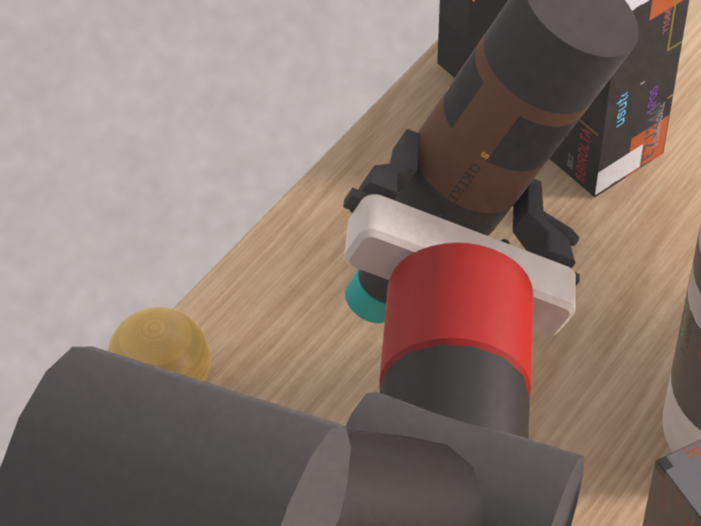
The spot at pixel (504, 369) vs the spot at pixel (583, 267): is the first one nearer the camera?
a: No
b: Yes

b

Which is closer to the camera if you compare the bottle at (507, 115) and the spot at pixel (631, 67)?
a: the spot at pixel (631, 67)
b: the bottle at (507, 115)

b

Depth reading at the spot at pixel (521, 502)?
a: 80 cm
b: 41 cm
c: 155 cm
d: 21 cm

a

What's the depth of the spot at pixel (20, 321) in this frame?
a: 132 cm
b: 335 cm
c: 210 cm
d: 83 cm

c

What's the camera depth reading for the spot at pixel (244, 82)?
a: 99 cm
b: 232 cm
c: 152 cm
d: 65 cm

b

